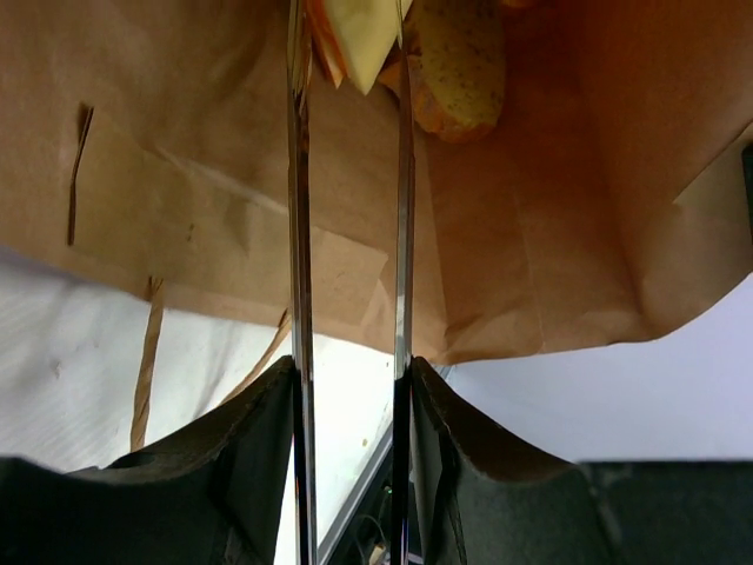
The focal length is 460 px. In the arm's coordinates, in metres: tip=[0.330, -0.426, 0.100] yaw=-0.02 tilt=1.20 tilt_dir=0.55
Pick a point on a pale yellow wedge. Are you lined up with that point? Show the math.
Pale yellow wedge: at (359, 30)
Going straight down, the gripper lands at: (155, 316)
Error right in the image ≈ 0.095 m
Error up in the image ≈ 0.117 m
Image right, in the arm's axes = (cos(yaw), sin(yaw)) = (cos(-0.02), sin(-0.02)) = (1.000, -0.020)
Image up, in the arm's axes = (-sin(yaw), cos(yaw)) = (0.020, 1.000)
Move = error right × image right + error up × image up = 0.095 × (1.000, -0.020) + 0.117 × (0.020, 1.000) = (0.097, 0.115) m
Target = tip + move = (0.330, -0.426) + (0.097, 0.115) = (0.427, -0.311) m
Length of the move = √(0.097² + 0.115²) = 0.150 m
Lined up (within 0.02 m)? 0.150 ≥ 0.02, so no
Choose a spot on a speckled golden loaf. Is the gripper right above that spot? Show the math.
Speckled golden loaf: at (461, 65)
Going straight down, the gripper lands at: (155, 316)
Error right in the image ≈ 0.200 m
Error up in the image ≈ 0.114 m
Image right, in the arm's axes = (cos(yaw), sin(yaw)) = (cos(-0.02), sin(-0.02)) = (1.000, -0.020)
Image up, in the arm's axes = (-sin(yaw), cos(yaw)) = (0.020, 1.000)
Move = error right × image right + error up × image up = 0.200 × (1.000, -0.020) + 0.114 × (0.020, 1.000) = (0.202, 0.110) m
Target = tip + move = (0.330, -0.426) + (0.202, 0.110) = (0.532, -0.316) m
Length of the move = √(0.202² + 0.110²) = 0.230 m
Lined up (within 0.02 m)? 0.230 ≥ 0.02, so no
